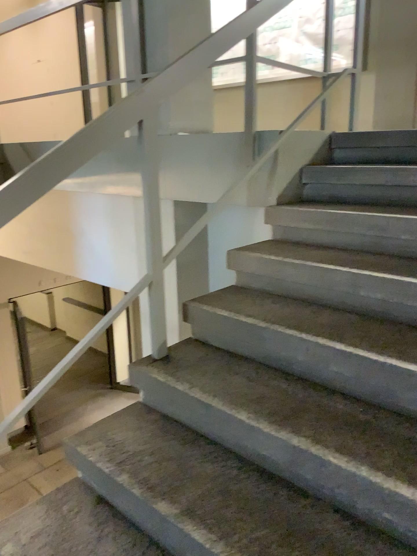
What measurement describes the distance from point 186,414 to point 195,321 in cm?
41

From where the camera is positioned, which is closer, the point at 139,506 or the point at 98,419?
the point at 139,506

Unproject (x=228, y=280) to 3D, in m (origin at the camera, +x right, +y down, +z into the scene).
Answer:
(0.13, 0.05, 3.00)

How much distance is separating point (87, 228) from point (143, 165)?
8.15 feet

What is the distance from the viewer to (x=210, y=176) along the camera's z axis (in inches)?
96.4

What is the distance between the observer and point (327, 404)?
1384mm

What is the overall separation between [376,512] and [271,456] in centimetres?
30

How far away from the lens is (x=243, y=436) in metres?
1.34

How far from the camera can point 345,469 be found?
3.69ft

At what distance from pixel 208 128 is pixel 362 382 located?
182 cm

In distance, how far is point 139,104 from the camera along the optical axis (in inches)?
57.2

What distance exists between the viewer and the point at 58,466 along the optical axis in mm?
1627

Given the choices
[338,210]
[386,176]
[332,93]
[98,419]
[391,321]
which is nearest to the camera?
[391,321]

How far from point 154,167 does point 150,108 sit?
0.64 feet

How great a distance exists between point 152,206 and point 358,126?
1.52 meters

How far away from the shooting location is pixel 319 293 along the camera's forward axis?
69.1 inches

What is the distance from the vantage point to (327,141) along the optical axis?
7.87ft

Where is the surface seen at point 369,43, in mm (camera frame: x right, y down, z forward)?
(854, -1207, 2438)

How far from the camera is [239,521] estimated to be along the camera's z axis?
3.85ft

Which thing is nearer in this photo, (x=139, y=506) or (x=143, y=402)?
(x=139, y=506)

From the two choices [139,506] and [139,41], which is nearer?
[139,506]

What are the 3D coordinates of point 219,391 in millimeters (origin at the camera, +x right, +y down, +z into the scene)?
(38, 382, 1479)

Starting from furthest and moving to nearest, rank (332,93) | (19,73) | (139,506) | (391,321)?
(19,73), (332,93), (391,321), (139,506)
